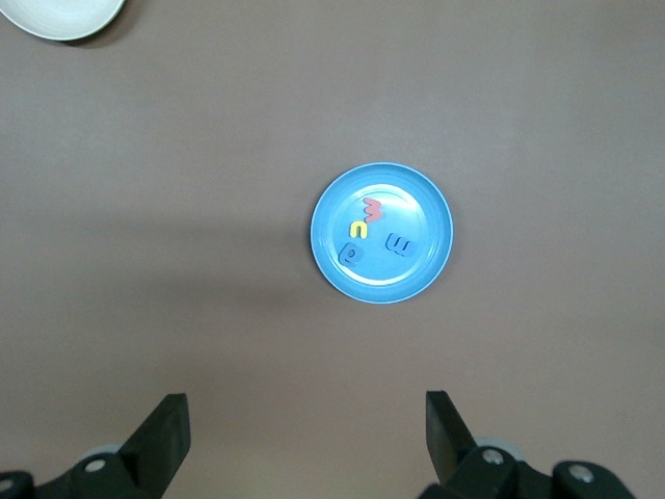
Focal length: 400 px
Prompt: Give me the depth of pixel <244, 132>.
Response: Pixel <244, 132> sits about 56.2 cm away.

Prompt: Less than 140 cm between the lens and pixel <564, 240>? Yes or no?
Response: Yes

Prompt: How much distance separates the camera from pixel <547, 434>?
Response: Maybe 62.2 cm.

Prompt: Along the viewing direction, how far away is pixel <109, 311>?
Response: About 60.4 cm from the camera.

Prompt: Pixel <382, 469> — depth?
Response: The camera is 63.4 cm from pixel <382, 469>.

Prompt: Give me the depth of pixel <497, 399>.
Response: Looks like 61.5 cm.

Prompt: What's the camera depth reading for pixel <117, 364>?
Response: The depth is 61.4 cm.

